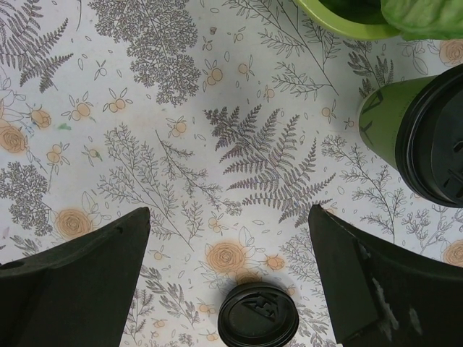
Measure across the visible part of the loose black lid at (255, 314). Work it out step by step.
Physical size ≈ 8.9 cm
Edges: (219, 314), (297, 314)
Size in the image = 297 - 219 = 78 px
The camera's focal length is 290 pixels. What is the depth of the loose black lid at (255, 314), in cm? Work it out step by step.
Distance from the camera = focal length × physical size / size in the image = 290 × 8.9 / 78 = 33.1 cm
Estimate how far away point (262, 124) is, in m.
0.274
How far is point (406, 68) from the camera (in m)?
0.257
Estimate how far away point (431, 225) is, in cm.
30.7
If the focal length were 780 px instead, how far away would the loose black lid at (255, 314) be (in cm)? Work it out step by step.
Distance from the camera = focal length × physical size / size in the image = 780 × 8.9 / 78 = 89.0 cm
